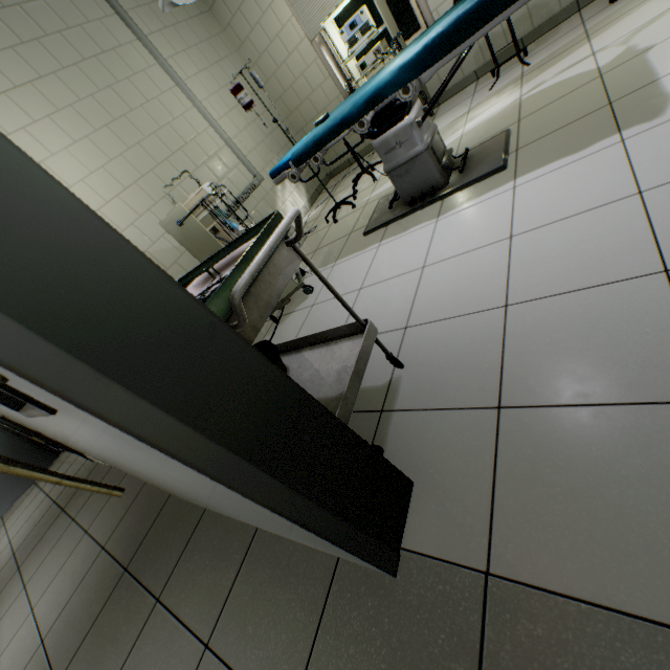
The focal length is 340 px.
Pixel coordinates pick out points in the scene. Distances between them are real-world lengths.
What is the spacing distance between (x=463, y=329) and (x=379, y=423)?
1.86 ft

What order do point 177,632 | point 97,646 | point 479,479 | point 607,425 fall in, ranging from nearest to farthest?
1. point 607,425
2. point 479,479
3. point 177,632
4. point 97,646

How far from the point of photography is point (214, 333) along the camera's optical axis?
2.41 feet

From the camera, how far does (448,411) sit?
1.28 meters

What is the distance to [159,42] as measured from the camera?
3807 millimetres

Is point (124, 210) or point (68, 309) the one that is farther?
point (124, 210)

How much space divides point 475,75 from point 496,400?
4.48 m

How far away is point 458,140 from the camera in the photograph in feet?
10.2

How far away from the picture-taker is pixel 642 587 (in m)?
0.71

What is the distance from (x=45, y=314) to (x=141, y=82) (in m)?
4.35

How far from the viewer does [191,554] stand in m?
1.68

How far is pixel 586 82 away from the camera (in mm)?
2299

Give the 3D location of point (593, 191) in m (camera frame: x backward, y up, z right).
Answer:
(-1.57, 0.68, 1.21)

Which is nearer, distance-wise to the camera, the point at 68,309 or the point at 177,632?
the point at 68,309

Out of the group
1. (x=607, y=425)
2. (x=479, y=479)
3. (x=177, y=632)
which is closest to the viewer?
(x=607, y=425)

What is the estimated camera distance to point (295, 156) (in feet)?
8.30

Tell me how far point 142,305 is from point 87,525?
3054 millimetres

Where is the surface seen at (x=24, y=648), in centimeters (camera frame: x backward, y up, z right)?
(-207, -194, -192)

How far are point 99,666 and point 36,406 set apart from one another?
1770 mm

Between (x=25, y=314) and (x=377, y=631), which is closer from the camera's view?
(x=25, y=314)

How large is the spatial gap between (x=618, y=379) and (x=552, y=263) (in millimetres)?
636

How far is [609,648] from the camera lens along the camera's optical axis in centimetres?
68

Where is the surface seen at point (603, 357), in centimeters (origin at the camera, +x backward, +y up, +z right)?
(-106, -7, 85)
